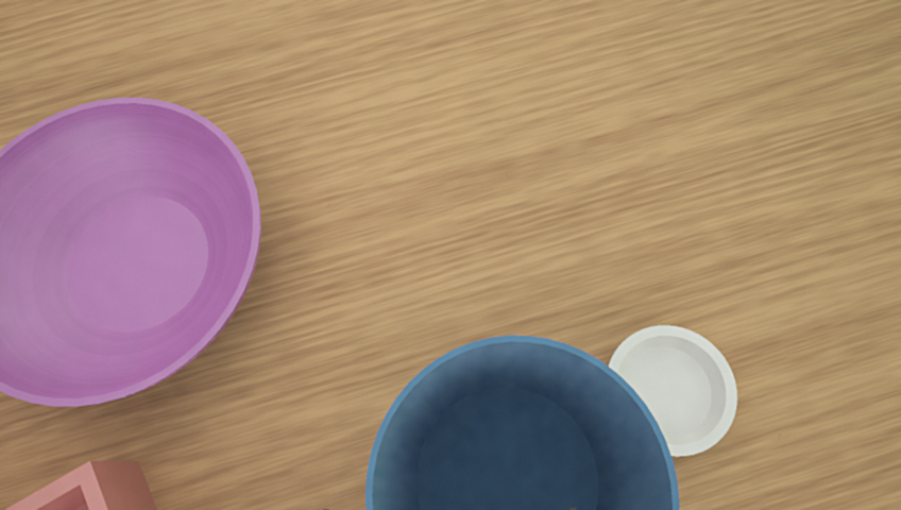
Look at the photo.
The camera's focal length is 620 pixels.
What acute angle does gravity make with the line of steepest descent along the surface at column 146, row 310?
90°
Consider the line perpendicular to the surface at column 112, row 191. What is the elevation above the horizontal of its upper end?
60°
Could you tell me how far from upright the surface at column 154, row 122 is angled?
35°
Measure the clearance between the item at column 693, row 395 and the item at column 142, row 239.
6.0in
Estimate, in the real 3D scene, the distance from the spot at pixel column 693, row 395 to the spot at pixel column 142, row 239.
10.2in
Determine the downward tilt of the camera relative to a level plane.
71°
